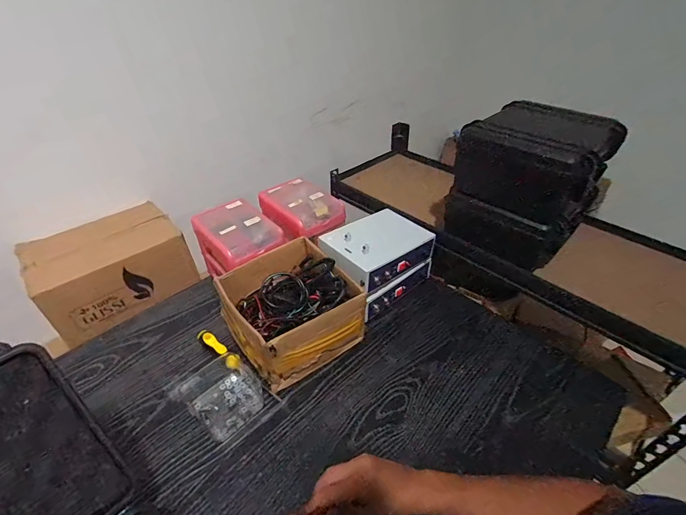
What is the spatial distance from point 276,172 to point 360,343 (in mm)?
834

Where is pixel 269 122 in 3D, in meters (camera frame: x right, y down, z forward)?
(-0.247, -0.455, 1.215)

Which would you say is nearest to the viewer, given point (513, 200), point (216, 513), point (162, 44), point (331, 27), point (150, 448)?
point (216, 513)

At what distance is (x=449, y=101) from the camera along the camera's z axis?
833mm

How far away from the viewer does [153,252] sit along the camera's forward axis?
0.947 meters

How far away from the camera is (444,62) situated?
0.763 m

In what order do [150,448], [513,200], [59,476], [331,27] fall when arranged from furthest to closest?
[331,27] > [513,200] > [150,448] > [59,476]

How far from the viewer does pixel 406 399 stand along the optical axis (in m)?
0.624

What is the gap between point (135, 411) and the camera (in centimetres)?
58.8

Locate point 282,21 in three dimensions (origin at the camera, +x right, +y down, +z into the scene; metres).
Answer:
(-0.165, -0.641, 0.981)

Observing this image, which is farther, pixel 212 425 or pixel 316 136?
pixel 316 136

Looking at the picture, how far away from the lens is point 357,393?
625mm

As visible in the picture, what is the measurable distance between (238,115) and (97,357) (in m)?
0.855

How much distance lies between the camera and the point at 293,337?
1.892 ft

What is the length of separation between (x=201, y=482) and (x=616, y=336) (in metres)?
0.729

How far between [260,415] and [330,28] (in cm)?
93.2

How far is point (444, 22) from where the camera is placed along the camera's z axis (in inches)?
27.20

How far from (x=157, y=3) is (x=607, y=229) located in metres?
1.308

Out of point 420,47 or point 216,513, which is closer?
point 216,513

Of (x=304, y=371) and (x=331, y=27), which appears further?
(x=331, y=27)

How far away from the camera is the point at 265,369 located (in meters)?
0.602

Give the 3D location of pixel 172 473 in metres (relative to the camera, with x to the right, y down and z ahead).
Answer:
(-0.247, 0.311, 0.520)

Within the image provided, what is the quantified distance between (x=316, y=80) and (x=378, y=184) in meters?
0.365
